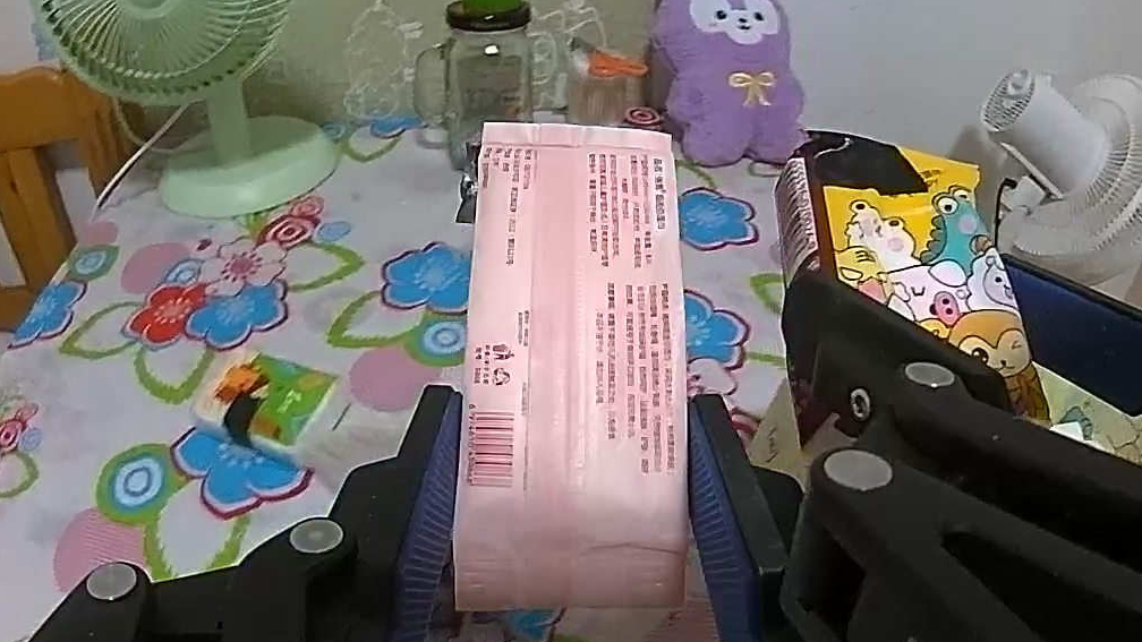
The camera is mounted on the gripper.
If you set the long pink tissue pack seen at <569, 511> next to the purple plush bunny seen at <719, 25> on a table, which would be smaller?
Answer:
The long pink tissue pack
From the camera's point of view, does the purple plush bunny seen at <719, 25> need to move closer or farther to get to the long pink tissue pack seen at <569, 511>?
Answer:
Closer
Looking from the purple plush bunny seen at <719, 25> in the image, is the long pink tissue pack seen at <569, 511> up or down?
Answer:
Down
